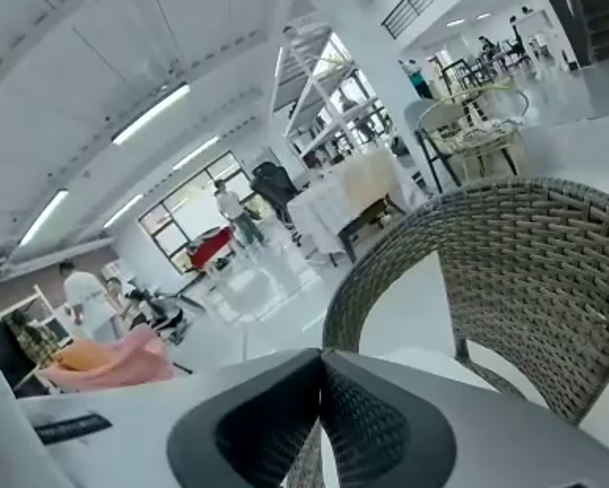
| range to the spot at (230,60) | 2.5 metres |
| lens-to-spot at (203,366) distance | 1.7 metres |
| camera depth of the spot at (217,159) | 4.2 metres |
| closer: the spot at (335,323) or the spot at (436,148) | the spot at (335,323) |
